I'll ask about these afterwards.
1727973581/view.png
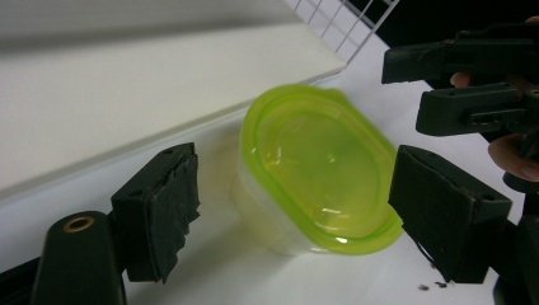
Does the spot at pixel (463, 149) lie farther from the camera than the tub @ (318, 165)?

yes

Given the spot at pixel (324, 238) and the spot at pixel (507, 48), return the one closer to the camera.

the spot at pixel (324, 238)

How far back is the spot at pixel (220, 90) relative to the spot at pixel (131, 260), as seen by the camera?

about 14.3 cm

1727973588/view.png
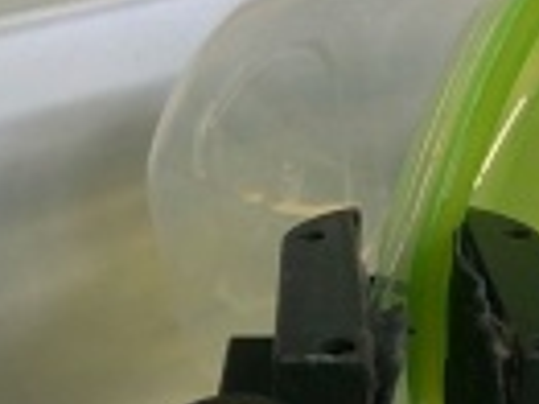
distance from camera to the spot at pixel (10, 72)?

about 20.2 cm

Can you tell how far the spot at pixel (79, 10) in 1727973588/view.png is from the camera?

about 21.9 cm

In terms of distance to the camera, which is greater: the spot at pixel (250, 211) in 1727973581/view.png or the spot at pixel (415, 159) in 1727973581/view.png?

the spot at pixel (250, 211) in 1727973581/view.png

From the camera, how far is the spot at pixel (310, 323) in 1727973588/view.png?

about 8.3 cm

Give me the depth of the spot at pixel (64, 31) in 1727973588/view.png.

about 21.5 cm

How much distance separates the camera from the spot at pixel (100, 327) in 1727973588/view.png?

about 18.0 cm

